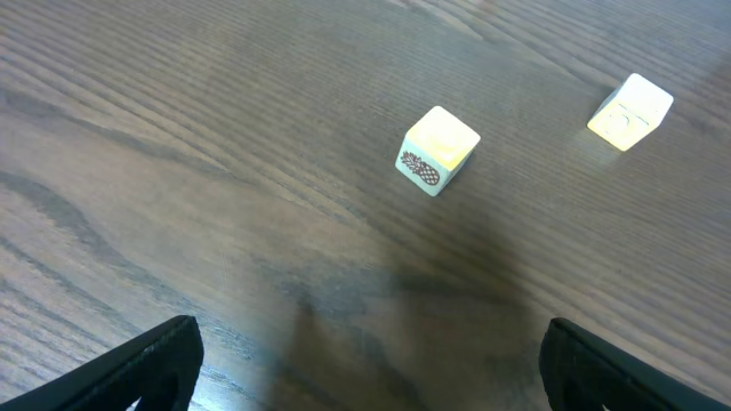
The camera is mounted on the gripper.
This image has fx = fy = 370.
Lateral offset direction of the cube at pixel (440, 142) relative to the TCP: left or right? Use a full sentence.
Answer:
For alignment with the cube at pixel (440, 142), the direction of travel is right.
Is the cube at pixel (440, 142) still farther away than 5 centimeters along the line the tool tip is pointing? Reply YES or NO.
Answer:
YES
Measure how far the cube at pixel (440, 142) sits above or below the gripper's centerline in the wrist view. Use a full sentence.
Answer:
To line the gripper up with the cube at pixel (440, 142) in its own frame, it must move 2.0 centimeters up.
